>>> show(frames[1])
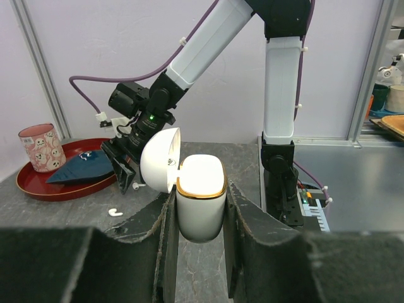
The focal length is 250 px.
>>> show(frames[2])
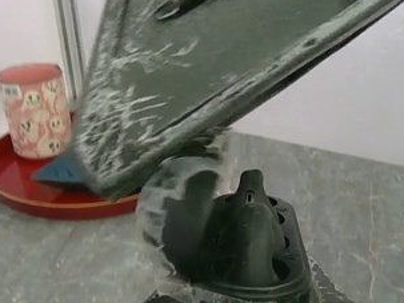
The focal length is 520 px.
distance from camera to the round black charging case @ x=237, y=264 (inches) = 4.2
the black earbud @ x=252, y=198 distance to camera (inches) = 5.0
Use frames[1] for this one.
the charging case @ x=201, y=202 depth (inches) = 4.0
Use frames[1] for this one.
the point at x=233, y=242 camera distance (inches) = 3.3
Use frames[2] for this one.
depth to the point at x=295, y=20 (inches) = 4.4
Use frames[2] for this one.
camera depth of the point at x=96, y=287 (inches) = 21.5
